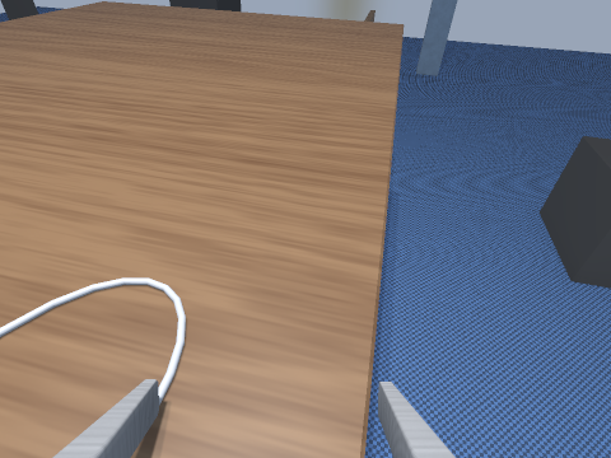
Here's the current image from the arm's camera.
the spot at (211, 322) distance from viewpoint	18.0 cm
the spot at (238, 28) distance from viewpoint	72.9 cm
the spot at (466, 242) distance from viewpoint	128.8 cm
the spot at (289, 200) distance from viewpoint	26.5 cm
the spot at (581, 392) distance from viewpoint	87.3 cm
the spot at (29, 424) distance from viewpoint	13.9 cm
